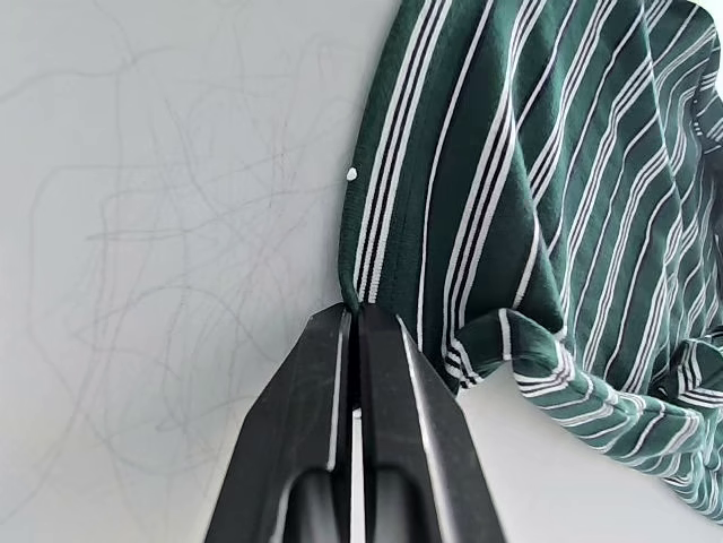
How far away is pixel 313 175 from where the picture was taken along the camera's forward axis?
90mm

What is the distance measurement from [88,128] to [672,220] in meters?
0.258

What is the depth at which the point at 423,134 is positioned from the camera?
10.0 centimetres

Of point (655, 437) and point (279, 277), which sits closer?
point (279, 277)

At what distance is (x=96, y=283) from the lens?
68 mm

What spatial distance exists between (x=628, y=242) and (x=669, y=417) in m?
0.084

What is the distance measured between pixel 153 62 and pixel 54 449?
80 mm

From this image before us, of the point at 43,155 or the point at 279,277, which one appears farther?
the point at 279,277

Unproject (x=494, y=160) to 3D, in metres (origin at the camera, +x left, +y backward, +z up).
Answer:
(-0.040, -0.102, 0.039)

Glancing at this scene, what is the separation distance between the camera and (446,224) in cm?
10.5

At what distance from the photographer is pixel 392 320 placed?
3.40 inches

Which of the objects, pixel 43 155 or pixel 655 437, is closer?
pixel 43 155

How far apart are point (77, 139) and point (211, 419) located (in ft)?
0.210

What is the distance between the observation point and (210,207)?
0.078 meters

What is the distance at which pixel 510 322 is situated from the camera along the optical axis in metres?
0.101

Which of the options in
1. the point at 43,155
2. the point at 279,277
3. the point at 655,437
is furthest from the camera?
the point at 655,437

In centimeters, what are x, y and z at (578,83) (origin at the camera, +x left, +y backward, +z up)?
(-9.2, -14.4, 8.7)

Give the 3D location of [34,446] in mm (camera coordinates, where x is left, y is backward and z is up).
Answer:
(61, -63, -29)

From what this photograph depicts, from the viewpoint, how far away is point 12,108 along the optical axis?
60 millimetres

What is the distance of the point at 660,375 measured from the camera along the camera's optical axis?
0.643 feet

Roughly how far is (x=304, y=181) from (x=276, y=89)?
0.022 m

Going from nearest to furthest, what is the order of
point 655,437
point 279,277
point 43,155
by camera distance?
point 43,155 < point 279,277 < point 655,437

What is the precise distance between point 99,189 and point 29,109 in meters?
0.017
